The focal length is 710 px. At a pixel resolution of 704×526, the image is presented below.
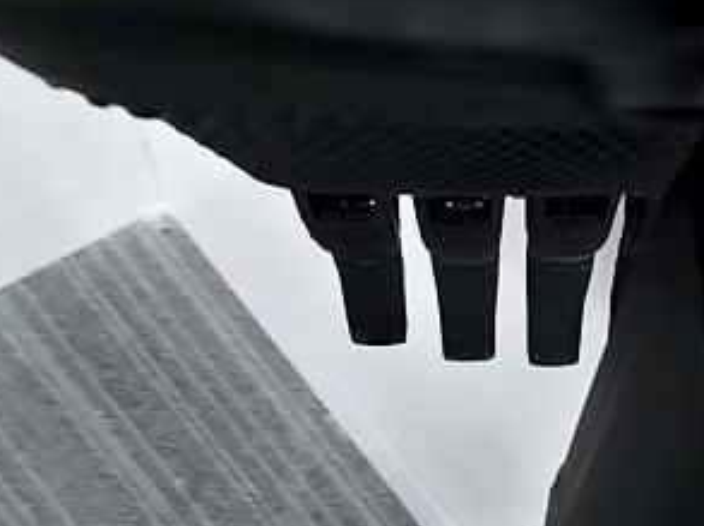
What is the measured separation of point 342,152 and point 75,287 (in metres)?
0.659

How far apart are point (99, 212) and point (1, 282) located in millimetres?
97

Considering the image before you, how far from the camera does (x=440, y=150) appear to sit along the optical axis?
0.237 ft

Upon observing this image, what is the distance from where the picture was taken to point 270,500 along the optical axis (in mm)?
609

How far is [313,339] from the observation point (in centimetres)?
55.9

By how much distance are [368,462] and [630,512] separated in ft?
1.964

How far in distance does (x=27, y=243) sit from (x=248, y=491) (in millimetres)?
258

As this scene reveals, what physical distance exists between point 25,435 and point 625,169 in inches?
25.59

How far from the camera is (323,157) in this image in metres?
0.078

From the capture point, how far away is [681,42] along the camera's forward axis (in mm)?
45

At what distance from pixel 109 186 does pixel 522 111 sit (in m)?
0.628

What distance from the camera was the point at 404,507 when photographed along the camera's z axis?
606 mm

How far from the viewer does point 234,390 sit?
65.3cm

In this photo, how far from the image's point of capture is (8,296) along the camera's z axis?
685 millimetres

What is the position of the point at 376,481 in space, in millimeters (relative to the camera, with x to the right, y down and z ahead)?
(18, 188, 616)

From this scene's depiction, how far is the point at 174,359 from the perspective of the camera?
2.181 feet

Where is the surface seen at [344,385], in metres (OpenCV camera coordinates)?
(-0.006, 0.096, 0.575)

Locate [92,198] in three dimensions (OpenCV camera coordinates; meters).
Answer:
(-0.197, -0.045, 0.650)
